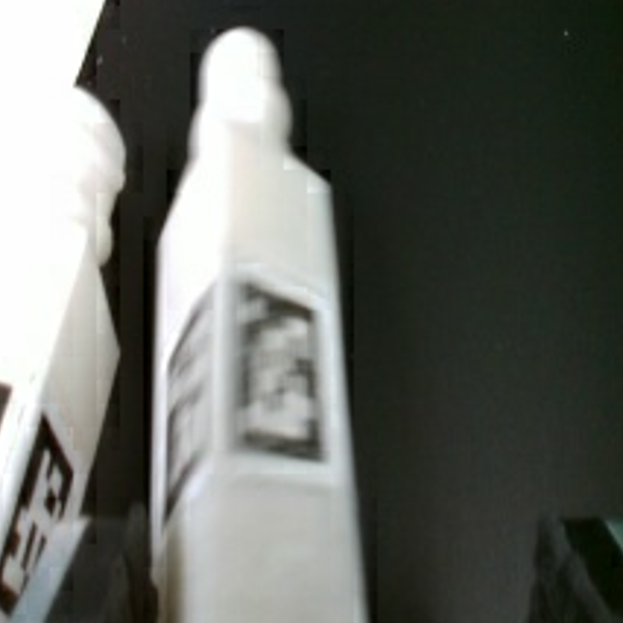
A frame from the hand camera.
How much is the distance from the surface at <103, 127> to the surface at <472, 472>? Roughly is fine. ~10 cm
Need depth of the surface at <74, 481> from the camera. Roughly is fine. ~10 cm
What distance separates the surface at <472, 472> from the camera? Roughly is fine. ~12 cm
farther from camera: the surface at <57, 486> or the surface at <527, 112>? The surface at <527, 112>
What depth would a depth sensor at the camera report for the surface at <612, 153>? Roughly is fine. ~16 cm
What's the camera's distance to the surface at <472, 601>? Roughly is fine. ~11 cm
